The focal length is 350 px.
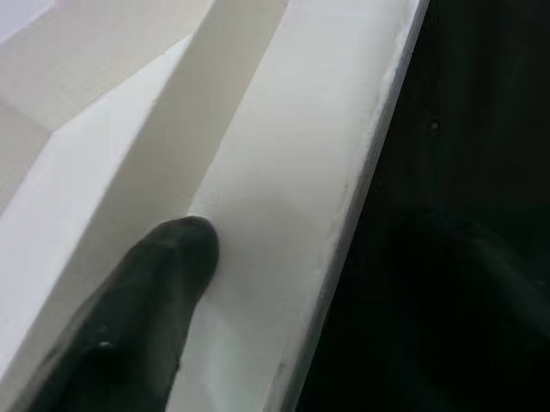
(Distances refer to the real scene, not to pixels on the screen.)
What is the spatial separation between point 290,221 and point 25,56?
0.666 ft

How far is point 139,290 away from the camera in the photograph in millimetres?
61

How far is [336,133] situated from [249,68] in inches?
2.17

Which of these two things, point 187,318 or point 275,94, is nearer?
point 187,318

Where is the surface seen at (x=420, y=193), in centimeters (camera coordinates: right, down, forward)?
(4.2, -0.4, 10.2)

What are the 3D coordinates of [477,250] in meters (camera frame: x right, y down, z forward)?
(0.039, 0.009, 0.069)

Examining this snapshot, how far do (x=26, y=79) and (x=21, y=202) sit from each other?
0.263 feet

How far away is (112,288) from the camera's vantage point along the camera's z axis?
0.060 metres

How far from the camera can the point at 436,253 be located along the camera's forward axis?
0.078 m

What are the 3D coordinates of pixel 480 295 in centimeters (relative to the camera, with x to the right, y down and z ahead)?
(3.7, 1.7, 6.4)

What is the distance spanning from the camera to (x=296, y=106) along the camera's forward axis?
12.8 cm

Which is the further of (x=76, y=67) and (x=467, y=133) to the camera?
(x=76, y=67)

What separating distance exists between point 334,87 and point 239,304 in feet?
0.265

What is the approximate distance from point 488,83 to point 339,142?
48 millimetres

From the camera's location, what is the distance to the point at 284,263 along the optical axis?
0.097 metres

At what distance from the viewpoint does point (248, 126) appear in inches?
5.18

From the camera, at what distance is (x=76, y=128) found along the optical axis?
0.239 metres

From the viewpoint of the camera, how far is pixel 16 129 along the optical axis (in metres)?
0.231

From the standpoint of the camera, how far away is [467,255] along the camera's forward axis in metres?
0.070

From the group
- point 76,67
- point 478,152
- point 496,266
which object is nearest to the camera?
point 496,266

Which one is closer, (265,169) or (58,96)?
(265,169)

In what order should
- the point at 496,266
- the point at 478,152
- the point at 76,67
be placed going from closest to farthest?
the point at 496,266, the point at 478,152, the point at 76,67
